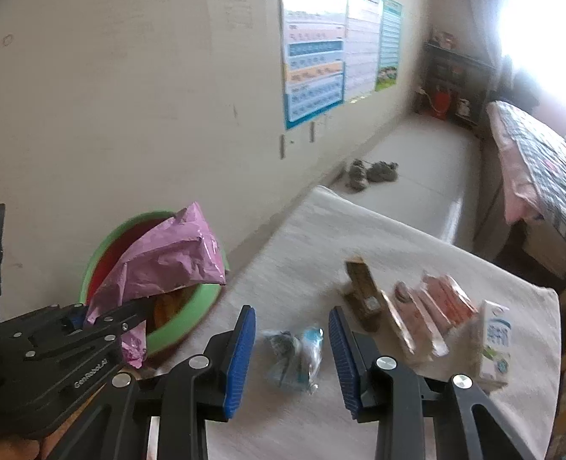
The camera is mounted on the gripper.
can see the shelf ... yes
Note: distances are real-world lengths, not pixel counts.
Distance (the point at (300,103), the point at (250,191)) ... 337 mm
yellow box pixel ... can't see any yellow box
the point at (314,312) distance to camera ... 305 mm
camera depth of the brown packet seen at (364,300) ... 262 mm
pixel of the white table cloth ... (324,443)
